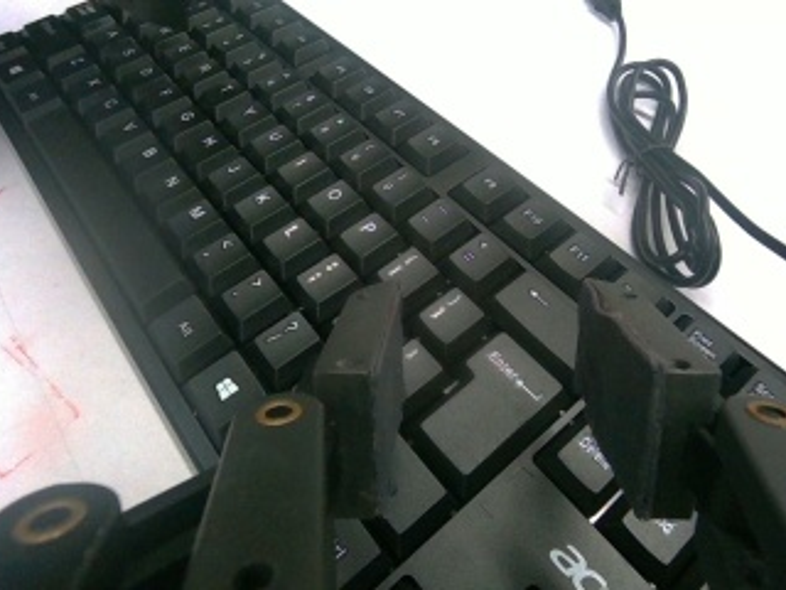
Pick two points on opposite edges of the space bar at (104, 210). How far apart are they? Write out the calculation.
True span ≈ 1.7 cm
Opposite edges: (83, 225), (128, 195)
Span in the image = √((128 − 83)² + (225 − 195)²) = 54 px
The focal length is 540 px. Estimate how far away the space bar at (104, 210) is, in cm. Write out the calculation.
Depth = focal length × true span / span in the image = 540 × 1.7 / 54 = 17.0 cm
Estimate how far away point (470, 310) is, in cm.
14.5
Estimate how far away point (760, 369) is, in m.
0.13
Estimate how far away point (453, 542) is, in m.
0.12
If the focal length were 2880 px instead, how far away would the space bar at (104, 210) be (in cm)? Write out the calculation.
Depth = focal length × true span / span in the image = 2880 × 1.7 / 54 = 90.7 cm
